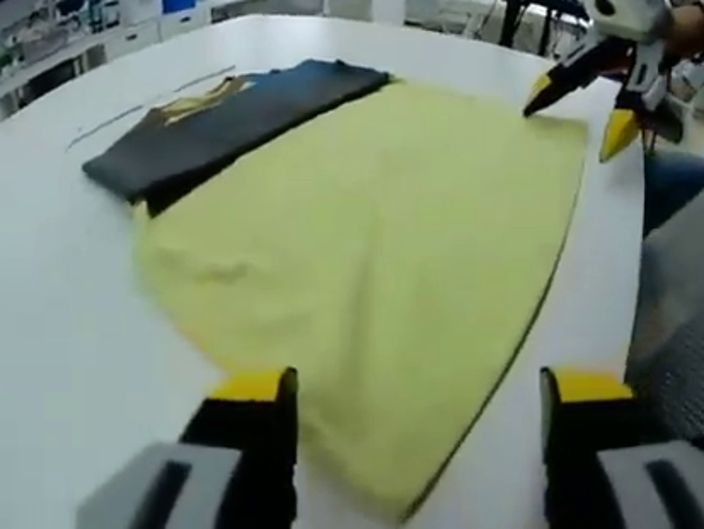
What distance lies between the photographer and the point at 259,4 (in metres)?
2.242

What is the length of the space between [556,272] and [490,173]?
10.5 cm

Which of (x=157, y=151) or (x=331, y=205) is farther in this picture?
(x=157, y=151)

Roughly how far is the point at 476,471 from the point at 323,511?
59 mm

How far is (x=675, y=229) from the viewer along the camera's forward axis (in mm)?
173

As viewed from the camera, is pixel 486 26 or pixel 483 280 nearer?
pixel 483 280

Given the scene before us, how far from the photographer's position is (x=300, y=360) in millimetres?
155

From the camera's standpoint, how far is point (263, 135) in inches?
11.63

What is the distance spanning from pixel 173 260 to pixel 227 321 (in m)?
0.064

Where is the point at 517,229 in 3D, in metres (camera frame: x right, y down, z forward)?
(0.103, -0.021, 0.207)

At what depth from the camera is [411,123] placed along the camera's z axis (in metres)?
0.315

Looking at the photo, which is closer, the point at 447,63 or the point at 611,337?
the point at 611,337

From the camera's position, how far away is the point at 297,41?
0.599 meters

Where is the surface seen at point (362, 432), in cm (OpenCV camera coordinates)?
(0.2, 6.6, 13.1)

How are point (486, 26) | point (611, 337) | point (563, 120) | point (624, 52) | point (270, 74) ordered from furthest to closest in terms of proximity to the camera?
point (486, 26) > point (270, 74) > point (563, 120) > point (624, 52) > point (611, 337)

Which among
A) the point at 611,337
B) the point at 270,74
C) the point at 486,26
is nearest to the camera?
the point at 611,337

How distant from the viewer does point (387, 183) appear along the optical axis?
0.246m

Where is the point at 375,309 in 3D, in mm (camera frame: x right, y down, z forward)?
(11, 22, 173)

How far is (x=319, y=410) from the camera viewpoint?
0.139 metres

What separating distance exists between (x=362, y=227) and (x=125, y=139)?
0.314m

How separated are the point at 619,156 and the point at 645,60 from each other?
107mm

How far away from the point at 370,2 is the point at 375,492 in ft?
13.754

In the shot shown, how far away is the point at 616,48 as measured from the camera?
0.762ft
